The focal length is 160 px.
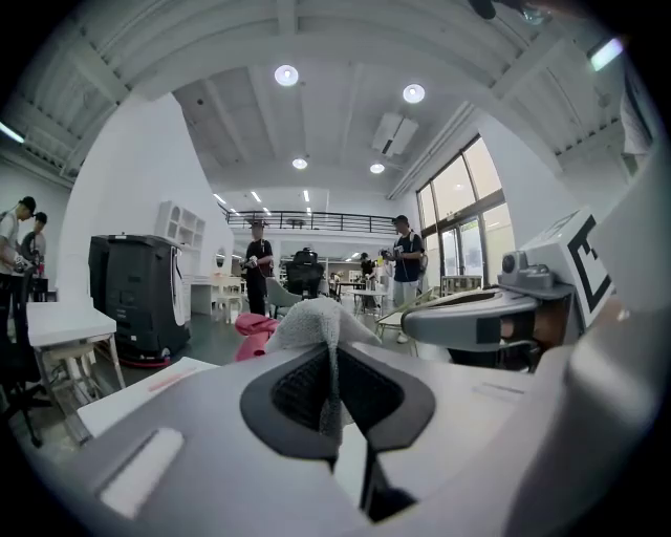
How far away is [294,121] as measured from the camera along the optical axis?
13.785 ft

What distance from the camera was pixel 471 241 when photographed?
3.283 m

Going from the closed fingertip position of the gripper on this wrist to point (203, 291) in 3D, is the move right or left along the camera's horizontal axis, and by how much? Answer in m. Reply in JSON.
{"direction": "left", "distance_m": 2.357}

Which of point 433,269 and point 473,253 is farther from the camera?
point 433,269

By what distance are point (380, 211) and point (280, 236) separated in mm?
4474

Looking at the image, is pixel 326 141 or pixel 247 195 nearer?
pixel 326 141

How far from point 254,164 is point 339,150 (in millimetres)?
3717

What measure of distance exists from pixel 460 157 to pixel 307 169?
5.611 m

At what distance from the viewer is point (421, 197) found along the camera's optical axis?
17.834 ft

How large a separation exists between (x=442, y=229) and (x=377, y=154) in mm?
3712

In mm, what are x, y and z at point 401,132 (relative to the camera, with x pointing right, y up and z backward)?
(2107, 3854, -3586)

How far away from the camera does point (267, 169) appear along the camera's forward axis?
19.610 ft

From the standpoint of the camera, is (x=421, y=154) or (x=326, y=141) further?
(x=326, y=141)

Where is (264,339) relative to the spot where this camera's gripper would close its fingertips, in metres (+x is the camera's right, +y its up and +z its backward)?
(-0.141, -0.102, -0.185)

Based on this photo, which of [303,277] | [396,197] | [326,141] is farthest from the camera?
[396,197]

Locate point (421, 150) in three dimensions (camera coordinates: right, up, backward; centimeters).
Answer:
(308.7, 378.1, -412.3)

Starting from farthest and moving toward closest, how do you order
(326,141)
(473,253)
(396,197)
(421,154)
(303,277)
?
1. (396,197)
2. (326,141)
3. (421,154)
4. (473,253)
5. (303,277)

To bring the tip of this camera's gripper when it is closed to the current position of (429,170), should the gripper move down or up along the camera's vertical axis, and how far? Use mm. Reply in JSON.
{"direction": "up", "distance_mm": 3255}

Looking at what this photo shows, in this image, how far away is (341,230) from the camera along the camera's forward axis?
6.449 meters

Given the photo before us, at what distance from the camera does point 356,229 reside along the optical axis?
670.5 cm

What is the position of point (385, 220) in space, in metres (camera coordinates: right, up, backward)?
(2.489, 1.924, -6.629)

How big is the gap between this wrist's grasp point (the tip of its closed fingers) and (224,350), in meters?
1.823

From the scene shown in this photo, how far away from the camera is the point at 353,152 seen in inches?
210.89

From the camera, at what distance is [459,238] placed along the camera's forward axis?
3.632 m

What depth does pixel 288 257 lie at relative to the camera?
21.511ft

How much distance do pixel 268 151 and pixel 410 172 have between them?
562.5 centimetres

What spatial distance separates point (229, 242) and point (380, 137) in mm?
5529
